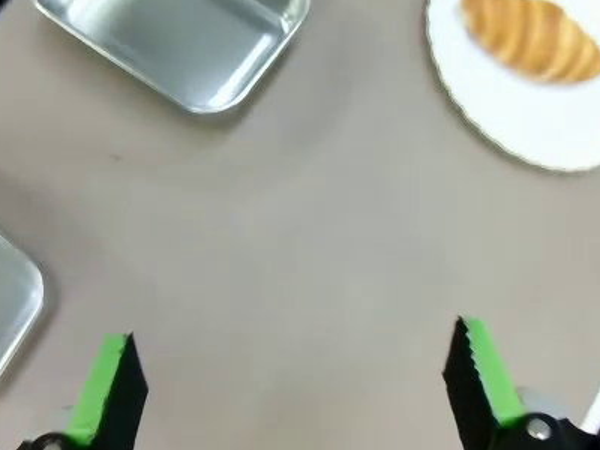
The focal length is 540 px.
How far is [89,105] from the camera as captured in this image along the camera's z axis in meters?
0.38

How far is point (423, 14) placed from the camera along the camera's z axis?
428 mm

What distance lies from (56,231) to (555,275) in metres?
0.39

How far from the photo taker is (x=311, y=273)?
15.24 inches

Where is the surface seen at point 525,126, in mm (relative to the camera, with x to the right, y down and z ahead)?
(184, -77, 412)

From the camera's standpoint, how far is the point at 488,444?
104mm

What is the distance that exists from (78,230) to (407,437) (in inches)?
11.20

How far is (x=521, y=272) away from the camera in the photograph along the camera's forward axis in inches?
16.01

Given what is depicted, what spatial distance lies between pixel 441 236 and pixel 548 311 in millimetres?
112

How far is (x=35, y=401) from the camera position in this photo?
1.146ft

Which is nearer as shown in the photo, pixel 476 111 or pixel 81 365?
pixel 81 365

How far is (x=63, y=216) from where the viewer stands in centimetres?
37.1

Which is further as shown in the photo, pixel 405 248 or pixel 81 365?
pixel 405 248

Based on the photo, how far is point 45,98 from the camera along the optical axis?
38.1cm

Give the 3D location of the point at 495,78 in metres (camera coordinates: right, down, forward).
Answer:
(0.162, -0.117, 0.416)

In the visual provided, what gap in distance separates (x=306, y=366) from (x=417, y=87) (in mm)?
230

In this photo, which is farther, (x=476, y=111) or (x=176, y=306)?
(x=476, y=111)

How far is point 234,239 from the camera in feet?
1.26

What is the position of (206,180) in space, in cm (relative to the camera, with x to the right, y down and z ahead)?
(-6.7, -3.2, 38.8)

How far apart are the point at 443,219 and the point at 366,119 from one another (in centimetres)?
9.6

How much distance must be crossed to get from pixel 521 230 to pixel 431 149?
3.85 inches
